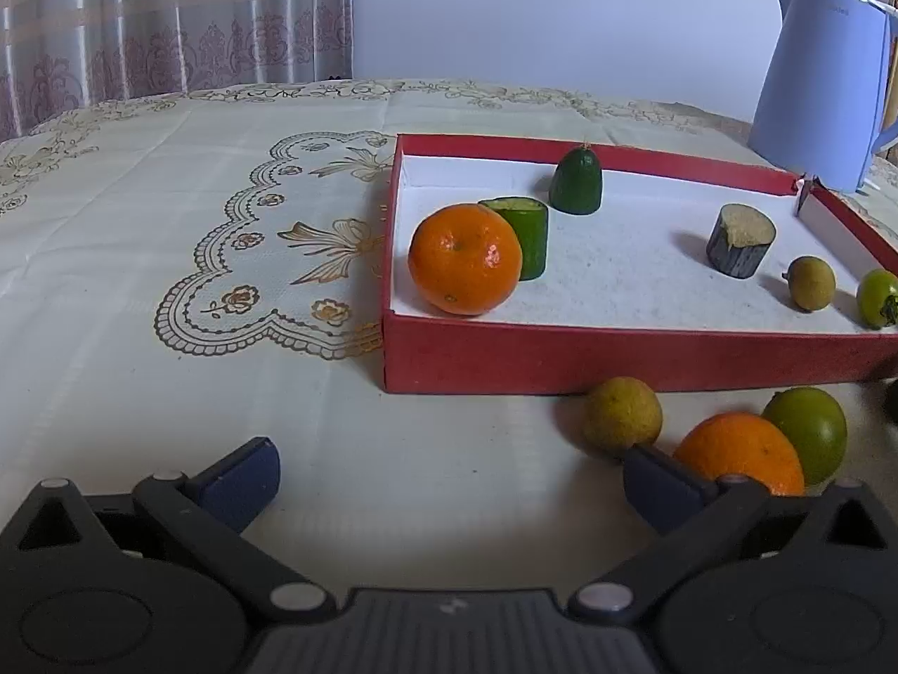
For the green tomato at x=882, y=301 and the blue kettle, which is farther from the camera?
The blue kettle.
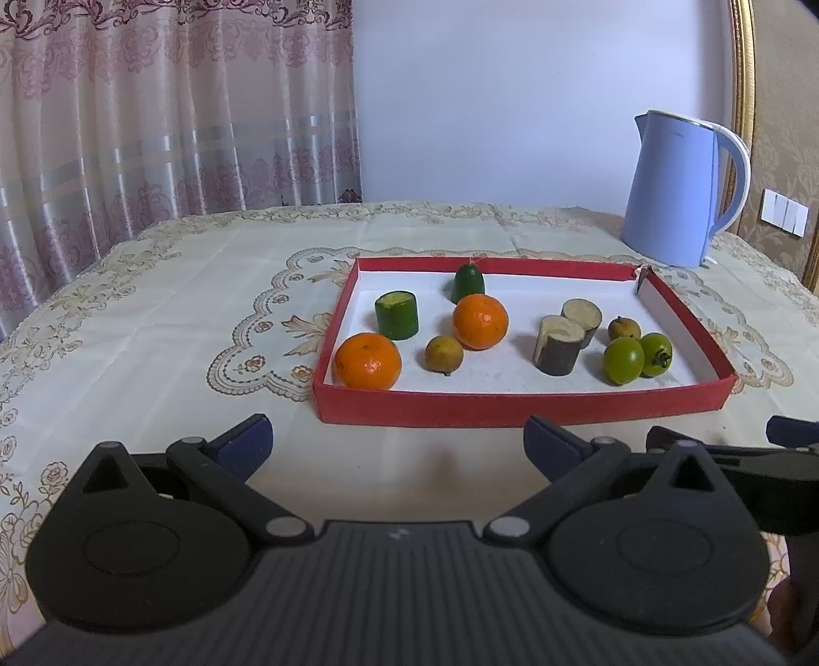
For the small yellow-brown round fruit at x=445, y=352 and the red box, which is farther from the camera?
The small yellow-brown round fruit.
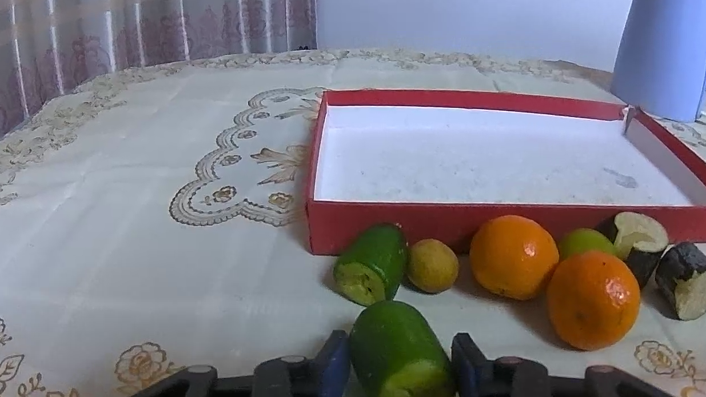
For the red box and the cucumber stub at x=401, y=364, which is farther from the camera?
The red box.
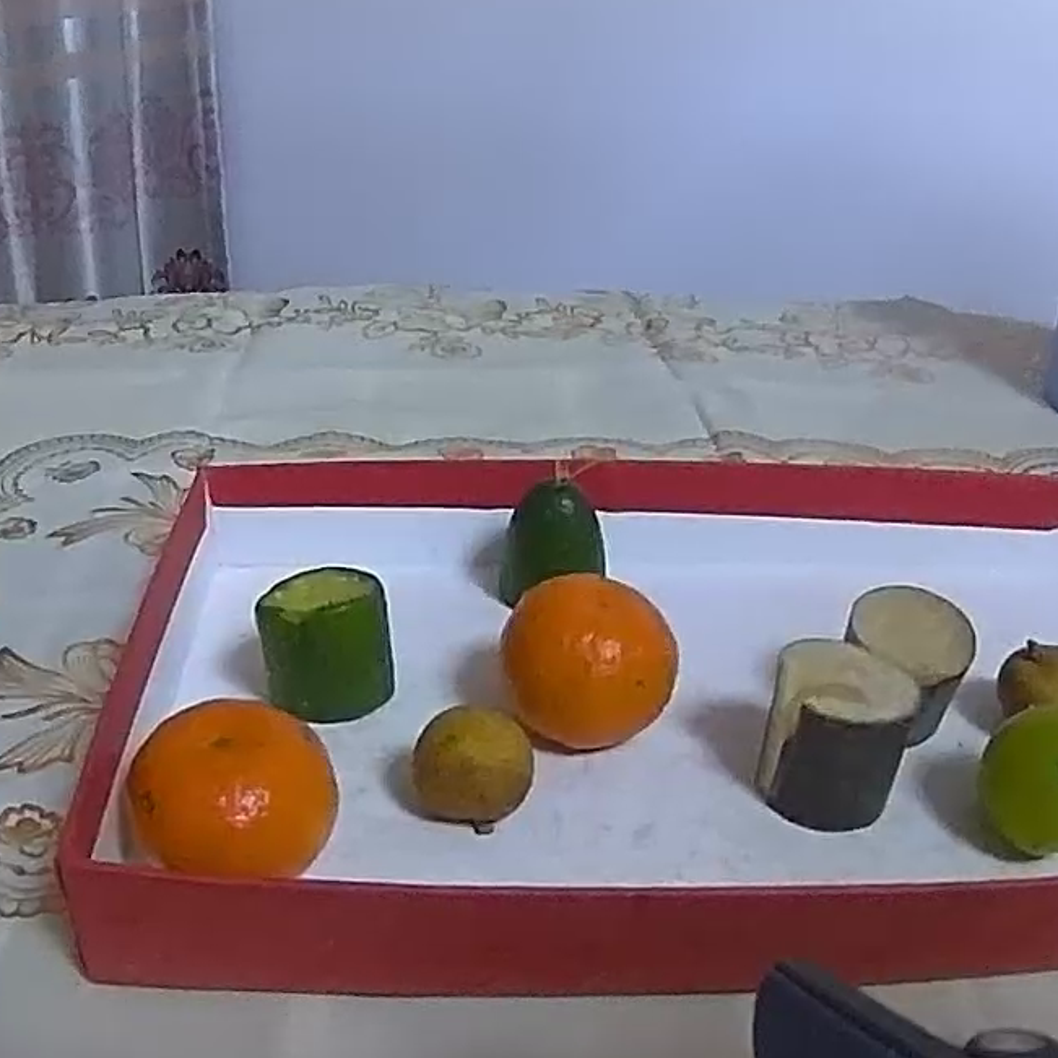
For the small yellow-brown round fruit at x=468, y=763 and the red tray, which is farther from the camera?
The small yellow-brown round fruit.
